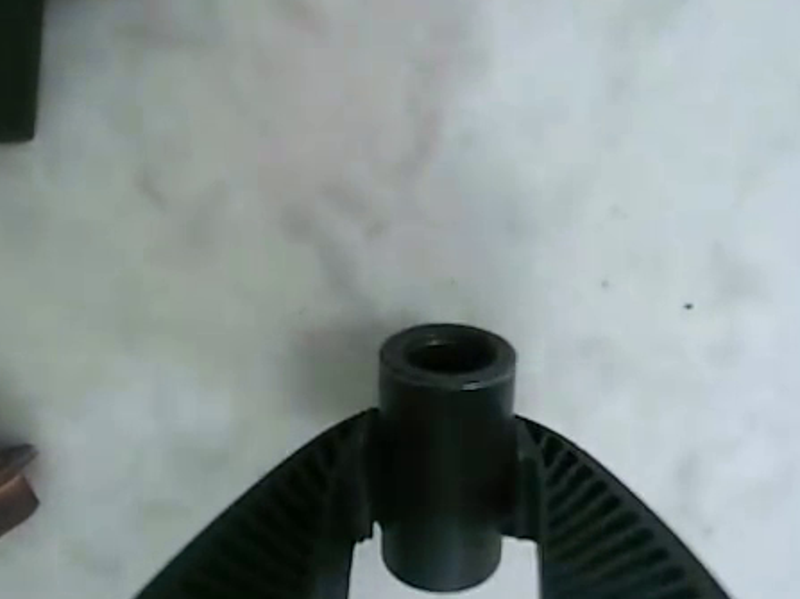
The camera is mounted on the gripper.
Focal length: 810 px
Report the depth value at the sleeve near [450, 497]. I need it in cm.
From where the picture was taken, the sleeve near [450, 497] is about 11.3 centimetres away.

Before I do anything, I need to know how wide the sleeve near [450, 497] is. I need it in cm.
Measured across, the sleeve near [450, 497] comes to 2.0 centimetres.

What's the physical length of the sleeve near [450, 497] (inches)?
Physically, the sleeve near [450, 497] is about 1.6 inches in length.

